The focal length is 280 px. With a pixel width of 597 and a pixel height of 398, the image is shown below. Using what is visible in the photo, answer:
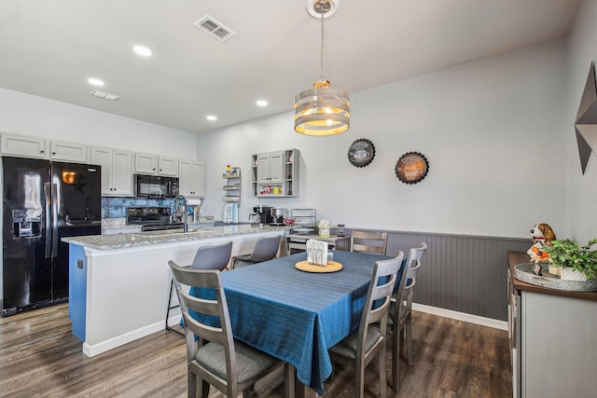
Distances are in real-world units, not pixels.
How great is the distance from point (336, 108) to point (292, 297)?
59.9 inches

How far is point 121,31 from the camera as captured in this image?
8.61 ft

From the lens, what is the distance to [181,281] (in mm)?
1362

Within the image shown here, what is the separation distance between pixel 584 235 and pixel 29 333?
16.7 feet

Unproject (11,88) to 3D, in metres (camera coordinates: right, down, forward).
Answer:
(-4.04, -1.56, 3.90)

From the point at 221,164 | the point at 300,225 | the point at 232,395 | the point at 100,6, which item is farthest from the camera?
the point at 221,164

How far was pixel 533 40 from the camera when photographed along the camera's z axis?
279 cm

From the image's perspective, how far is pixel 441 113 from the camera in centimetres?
341

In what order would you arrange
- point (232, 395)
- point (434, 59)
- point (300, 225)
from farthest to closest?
point (300, 225) > point (434, 59) > point (232, 395)

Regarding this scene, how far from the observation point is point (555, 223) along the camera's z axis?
2779mm

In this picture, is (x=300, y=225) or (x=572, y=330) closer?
(x=572, y=330)

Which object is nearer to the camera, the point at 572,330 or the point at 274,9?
the point at 572,330

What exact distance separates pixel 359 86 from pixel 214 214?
401 cm

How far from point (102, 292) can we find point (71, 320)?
3.45 feet

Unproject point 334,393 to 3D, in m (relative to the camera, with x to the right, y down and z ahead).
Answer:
(0.25, 1.35, 1.92)

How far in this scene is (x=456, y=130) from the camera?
130 inches

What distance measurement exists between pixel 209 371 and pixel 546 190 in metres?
3.42

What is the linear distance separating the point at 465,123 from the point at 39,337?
16.5 ft

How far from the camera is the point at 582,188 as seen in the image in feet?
7.27

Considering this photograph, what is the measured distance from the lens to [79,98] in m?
4.27

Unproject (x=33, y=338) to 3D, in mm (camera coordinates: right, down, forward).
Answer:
(-2571, 1355, 2686)

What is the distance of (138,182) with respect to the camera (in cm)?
505

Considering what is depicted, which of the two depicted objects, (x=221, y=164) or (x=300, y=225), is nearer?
(x=300, y=225)
